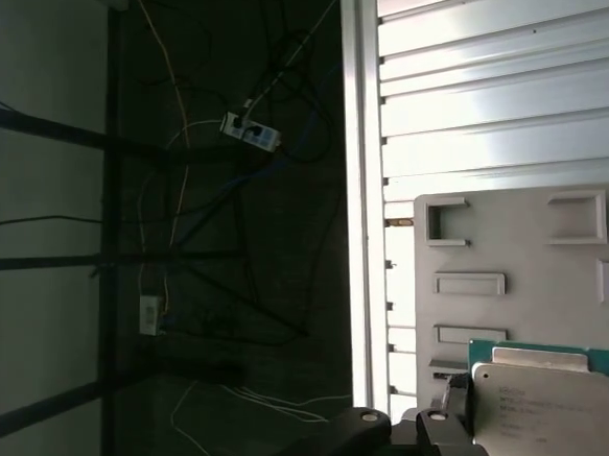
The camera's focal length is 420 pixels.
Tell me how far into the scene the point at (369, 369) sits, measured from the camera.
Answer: 36.9 cm
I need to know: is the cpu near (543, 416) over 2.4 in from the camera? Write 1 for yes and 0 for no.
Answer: 1
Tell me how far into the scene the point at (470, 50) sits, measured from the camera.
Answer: 35.0 cm
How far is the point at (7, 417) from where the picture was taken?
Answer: 119.2 cm
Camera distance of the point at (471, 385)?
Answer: 14.0 cm
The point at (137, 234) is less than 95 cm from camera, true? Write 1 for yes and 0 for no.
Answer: 0
